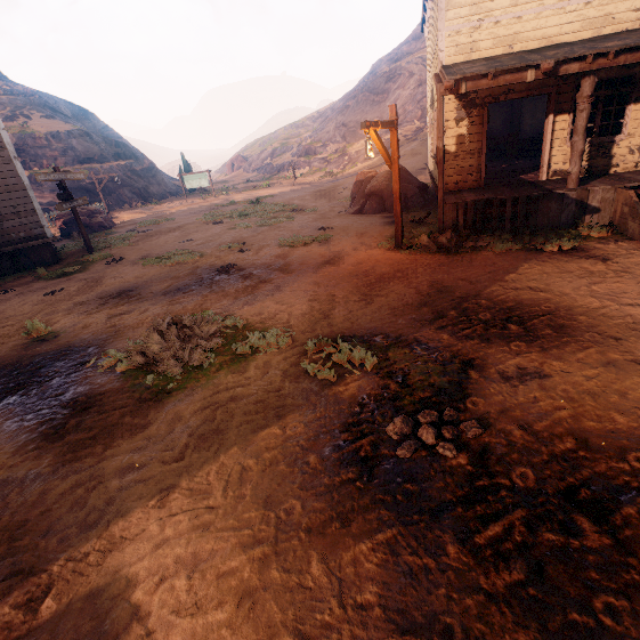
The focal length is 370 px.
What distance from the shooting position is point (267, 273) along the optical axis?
373 inches

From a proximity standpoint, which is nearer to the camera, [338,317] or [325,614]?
[325,614]

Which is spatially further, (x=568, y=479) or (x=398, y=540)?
(x=568, y=479)

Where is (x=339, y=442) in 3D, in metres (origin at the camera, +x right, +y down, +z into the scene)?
(0.20, 1.25, 3.74)

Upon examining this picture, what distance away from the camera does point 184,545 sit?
293cm

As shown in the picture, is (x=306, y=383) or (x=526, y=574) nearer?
(x=526, y=574)

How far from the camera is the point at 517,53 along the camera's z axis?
9.08 m

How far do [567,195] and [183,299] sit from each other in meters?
9.57

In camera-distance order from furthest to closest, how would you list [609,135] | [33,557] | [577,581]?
[609,135]
[33,557]
[577,581]

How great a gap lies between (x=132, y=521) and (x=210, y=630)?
1275mm

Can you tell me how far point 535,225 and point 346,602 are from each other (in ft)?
31.9

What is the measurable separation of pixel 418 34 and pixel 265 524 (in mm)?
65409

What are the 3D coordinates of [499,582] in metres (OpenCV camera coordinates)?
(1.17, 1.72, 2.37)

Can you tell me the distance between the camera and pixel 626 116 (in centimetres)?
937

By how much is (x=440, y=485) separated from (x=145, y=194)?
36.0 meters

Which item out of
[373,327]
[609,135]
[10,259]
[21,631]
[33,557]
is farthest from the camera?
[10,259]

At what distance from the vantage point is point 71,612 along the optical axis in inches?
104

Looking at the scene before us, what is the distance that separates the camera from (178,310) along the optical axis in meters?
7.82

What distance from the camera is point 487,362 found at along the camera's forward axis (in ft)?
15.1

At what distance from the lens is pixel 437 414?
3795 millimetres

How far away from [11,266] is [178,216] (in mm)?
10515

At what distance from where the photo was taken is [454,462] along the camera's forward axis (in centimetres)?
328

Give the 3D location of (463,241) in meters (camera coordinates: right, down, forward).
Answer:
(3.41, -1.87, 8.58)
